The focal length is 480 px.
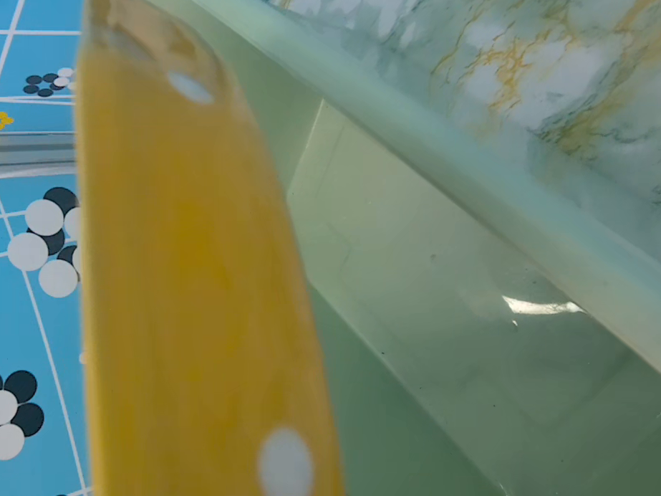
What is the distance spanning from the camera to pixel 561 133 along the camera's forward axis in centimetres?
30.5

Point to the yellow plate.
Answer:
(193, 313)

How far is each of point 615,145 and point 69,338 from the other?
57.2 centimetres

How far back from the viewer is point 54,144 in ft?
1.942

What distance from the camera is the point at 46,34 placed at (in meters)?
0.430

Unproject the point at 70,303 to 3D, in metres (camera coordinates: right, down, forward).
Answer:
(-0.336, 0.066, 0.572)

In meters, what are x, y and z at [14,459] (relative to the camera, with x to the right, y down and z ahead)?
(-0.353, 0.221, 0.483)

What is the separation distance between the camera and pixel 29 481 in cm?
48.8

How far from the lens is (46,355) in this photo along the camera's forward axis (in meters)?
0.535

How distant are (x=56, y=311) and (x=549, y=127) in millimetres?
550

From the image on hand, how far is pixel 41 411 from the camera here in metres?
0.517

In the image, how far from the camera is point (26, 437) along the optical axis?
497 mm

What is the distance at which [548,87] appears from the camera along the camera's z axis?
1.007ft
